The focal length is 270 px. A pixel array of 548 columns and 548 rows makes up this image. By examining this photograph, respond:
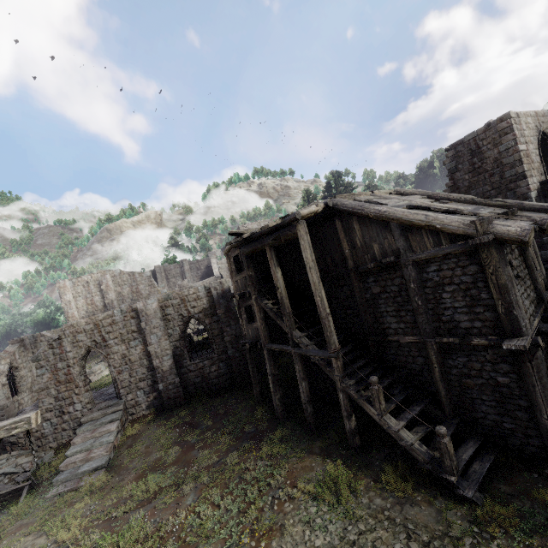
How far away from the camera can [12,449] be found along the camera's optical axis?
16.7 metres

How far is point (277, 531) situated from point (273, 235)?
9917 millimetres

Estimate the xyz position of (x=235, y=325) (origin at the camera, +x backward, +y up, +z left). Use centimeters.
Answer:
(-1956, -370, 278)

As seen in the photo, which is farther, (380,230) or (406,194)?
(406,194)

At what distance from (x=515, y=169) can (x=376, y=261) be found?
14.3 meters

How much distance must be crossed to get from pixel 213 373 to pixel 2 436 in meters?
16.2

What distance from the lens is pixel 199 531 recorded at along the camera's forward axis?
8.68m

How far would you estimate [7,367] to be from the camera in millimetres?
23203

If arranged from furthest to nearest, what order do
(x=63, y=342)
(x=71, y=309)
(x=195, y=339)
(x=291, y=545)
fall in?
(x=71, y=309), (x=195, y=339), (x=63, y=342), (x=291, y=545)

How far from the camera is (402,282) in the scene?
9938mm

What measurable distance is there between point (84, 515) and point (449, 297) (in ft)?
53.8

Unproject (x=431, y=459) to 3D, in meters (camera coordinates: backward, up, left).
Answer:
(-8.18, -5.53, -4.72)

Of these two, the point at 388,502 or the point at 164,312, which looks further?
the point at 164,312

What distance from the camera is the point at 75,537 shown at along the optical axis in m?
9.91

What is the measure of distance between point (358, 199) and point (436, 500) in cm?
1059

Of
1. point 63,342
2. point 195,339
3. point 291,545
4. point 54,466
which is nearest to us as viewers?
point 291,545

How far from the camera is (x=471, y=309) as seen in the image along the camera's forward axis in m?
8.38

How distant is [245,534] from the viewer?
816cm

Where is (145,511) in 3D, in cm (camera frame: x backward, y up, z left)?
(-1028, -892, 480)

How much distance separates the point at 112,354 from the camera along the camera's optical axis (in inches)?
723

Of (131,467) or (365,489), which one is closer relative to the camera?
(365,489)

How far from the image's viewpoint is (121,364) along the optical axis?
1842 centimetres

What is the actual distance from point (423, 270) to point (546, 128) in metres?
18.0
